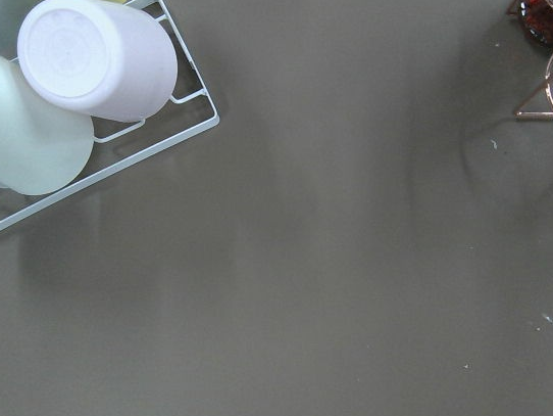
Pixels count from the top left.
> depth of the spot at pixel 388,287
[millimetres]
about 373 mm
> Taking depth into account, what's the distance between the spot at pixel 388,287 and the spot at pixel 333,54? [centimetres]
about 20.1 cm
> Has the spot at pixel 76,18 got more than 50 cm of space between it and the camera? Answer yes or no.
no
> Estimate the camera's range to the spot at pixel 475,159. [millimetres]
about 387 mm
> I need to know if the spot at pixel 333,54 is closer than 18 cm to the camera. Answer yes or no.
no
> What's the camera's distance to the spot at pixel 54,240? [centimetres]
about 39.6 cm
